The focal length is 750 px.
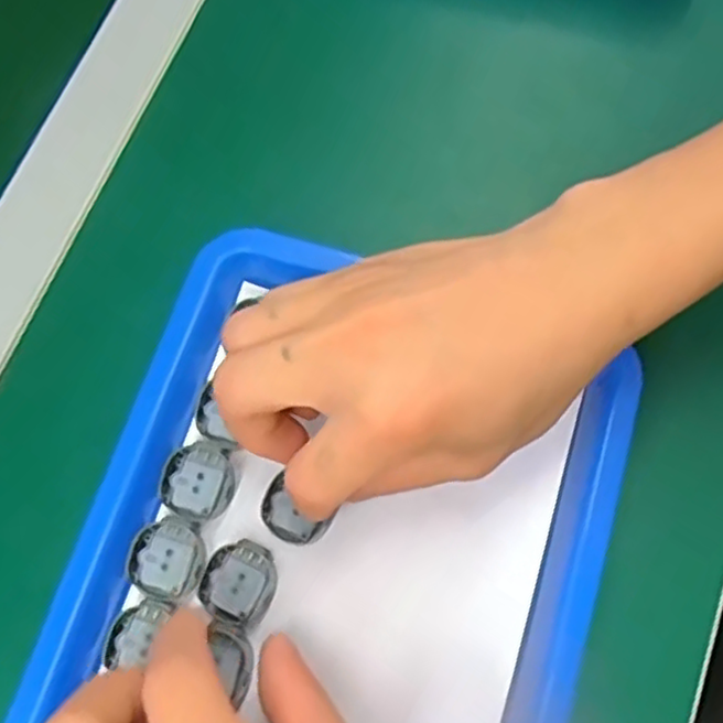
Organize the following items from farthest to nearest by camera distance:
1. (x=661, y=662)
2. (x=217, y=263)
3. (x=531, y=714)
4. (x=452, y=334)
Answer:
(x=661, y=662) > (x=217, y=263) > (x=531, y=714) > (x=452, y=334)

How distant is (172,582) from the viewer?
27.5 cm

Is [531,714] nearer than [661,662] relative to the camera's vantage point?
Yes

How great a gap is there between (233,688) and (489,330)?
0.15 metres

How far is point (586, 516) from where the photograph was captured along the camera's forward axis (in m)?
0.27

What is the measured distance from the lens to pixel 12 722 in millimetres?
254

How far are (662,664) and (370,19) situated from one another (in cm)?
32.8

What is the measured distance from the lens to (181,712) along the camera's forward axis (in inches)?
7.72

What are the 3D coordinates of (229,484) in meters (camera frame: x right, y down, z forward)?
(-0.050, 0.047, 0.287)

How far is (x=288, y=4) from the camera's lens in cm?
36.0

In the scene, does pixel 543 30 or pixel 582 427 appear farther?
pixel 543 30

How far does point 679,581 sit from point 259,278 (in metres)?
0.23

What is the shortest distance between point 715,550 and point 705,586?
0.056ft

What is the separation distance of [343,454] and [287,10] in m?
0.24

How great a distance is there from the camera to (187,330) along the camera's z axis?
292mm

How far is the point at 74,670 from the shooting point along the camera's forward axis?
0.26 m

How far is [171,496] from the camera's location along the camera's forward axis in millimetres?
283

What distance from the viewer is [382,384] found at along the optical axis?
0.21m

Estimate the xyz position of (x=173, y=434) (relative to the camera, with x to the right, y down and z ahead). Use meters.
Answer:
(-0.073, 0.029, 0.294)

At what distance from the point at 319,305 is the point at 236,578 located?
10.9cm

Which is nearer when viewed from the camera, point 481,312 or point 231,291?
point 481,312

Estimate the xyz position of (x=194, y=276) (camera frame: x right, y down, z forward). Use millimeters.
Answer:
(-65, -33, 294)

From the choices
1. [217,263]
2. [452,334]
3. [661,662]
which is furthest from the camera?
[661,662]
